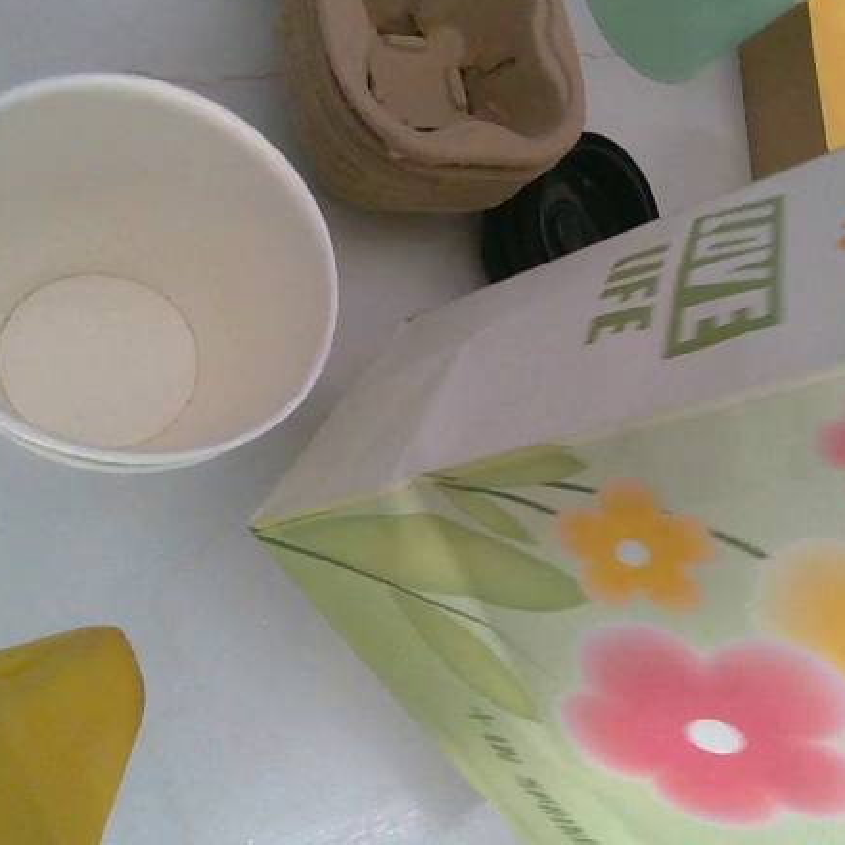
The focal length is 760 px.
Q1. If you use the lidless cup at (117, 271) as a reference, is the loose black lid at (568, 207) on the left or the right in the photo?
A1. Right

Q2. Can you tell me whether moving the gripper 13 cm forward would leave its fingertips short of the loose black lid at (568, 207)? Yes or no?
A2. Yes

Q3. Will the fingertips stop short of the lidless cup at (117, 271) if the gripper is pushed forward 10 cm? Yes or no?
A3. Yes

